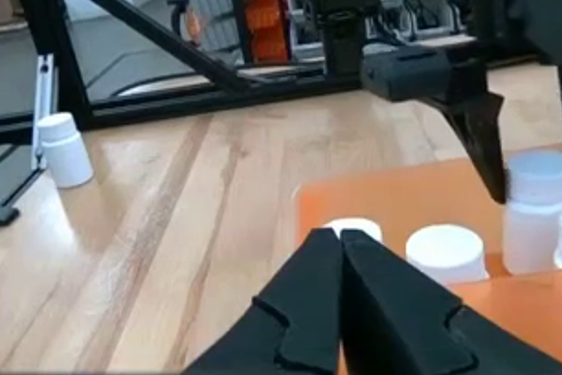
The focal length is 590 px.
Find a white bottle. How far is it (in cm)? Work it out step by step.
Pixel: (67, 159)
Endpoints: (52, 114), (75, 184)
Size in pixels = √((75 − 52)² + (184 − 114)²) = 74 px
Physical size ≈ 7.5 cm
Distance = focal length × physical size ÷ size in pixels = 590 × 7.5 ÷ 74 = 59.8 cm
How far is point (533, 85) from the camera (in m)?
0.65
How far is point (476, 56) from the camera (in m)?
0.31
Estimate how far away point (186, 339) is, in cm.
36.0
